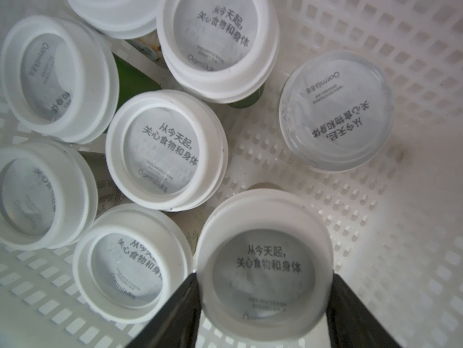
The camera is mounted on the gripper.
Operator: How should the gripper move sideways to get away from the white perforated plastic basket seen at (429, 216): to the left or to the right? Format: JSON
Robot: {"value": "left"}
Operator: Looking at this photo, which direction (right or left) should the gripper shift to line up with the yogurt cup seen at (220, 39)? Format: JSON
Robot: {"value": "left"}
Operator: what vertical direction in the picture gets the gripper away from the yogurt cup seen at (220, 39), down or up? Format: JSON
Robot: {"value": "down"}
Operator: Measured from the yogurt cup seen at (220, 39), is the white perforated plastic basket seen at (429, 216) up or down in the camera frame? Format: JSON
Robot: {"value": "down"}
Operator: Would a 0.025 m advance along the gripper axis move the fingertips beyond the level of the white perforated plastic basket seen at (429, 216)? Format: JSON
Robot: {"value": false}
